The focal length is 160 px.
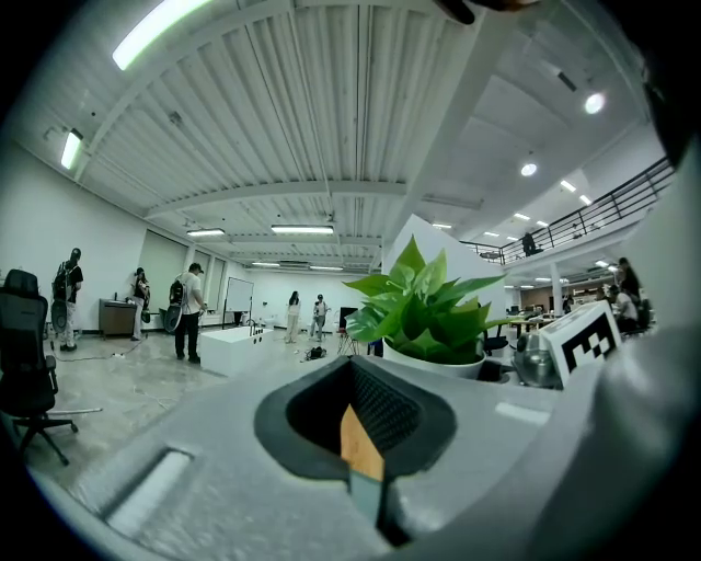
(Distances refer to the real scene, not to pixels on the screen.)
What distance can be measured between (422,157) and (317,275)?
4.37 metres

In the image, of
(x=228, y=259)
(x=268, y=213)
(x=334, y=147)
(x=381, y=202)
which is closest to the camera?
(x=334, y=147)

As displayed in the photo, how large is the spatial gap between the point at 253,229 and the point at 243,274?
216.9cm

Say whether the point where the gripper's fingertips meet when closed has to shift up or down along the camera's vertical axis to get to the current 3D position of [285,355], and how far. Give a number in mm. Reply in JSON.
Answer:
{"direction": "down", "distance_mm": 1776}

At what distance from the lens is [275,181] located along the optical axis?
6.666 feet

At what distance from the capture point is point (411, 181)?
175.7 cm

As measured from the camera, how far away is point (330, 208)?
2554 mm

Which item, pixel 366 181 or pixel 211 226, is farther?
pixel 211 226

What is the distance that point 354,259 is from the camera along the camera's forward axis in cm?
491.9

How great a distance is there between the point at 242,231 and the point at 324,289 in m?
2.88

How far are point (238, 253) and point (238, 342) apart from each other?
3.53 metres

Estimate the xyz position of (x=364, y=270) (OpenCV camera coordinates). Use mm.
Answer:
(441, -261, 5208)

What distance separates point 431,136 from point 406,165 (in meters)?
0.60

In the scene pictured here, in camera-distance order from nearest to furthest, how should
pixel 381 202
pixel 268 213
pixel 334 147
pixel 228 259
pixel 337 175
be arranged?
pixel 334 147 < pixel 337 175 < pixel 381 202 < pixel 268 213 < pixel 228 259

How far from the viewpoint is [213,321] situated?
4.67m

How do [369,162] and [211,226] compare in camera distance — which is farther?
[211,226]

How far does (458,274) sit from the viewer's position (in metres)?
3.98

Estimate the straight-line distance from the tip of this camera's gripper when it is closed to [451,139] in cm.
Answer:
179.9

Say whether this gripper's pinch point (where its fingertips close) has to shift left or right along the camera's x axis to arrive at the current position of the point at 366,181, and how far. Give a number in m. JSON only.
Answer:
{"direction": "right", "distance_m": 0.207}

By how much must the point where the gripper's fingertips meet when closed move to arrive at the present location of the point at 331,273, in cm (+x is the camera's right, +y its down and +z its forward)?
(-60.8, -20.9, 508.2)

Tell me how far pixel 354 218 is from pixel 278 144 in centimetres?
190.1

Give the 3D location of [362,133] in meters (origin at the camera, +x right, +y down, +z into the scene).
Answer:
(0.115, -1.432, 1.317)

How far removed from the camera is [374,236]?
387.1cm

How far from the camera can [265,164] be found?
1716 mm

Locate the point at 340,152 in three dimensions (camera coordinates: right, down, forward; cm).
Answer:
(-11.4, -141.0, 159.3)

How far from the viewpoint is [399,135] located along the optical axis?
4.278ft
